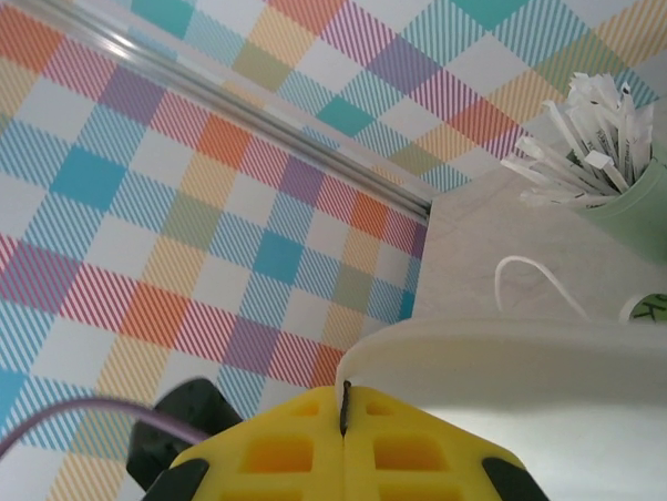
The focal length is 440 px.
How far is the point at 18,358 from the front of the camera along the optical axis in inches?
24.18

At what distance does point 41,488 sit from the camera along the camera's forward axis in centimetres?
58.4

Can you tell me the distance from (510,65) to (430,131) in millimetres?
199

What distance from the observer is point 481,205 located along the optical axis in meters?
0.849

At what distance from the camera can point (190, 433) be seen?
0.272 meters

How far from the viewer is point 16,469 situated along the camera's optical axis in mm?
575

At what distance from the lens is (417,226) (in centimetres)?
105.2

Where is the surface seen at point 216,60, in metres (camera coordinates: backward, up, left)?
(-0.762, 0.335, 0.206)

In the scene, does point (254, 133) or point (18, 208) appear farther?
point (254, 133)

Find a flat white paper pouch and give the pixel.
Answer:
(519, 367)

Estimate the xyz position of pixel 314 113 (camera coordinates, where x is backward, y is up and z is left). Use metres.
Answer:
(-0.833, 0.263, 0.037)

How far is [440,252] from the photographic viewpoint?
904 mm

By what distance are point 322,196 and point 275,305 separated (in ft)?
0.844

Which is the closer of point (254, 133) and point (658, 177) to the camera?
point (658, 177)

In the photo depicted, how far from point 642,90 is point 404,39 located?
34.2 centimetres

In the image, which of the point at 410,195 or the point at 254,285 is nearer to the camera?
the point at 254,285

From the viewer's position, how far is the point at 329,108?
80.8 centimetres

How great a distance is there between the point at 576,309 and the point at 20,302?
2.581ft
